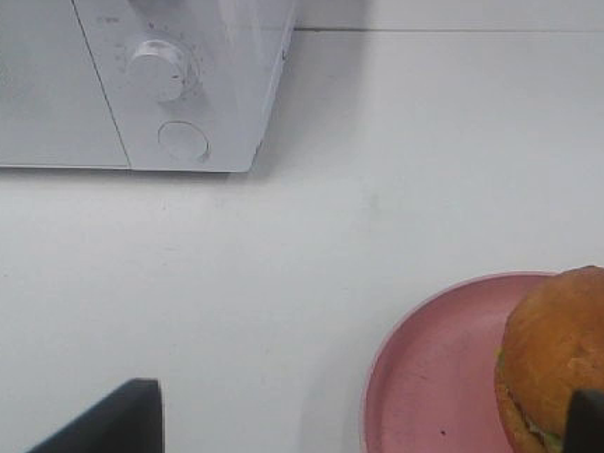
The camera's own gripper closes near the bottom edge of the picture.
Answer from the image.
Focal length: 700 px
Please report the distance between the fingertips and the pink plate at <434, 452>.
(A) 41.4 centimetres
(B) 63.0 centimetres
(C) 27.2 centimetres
C
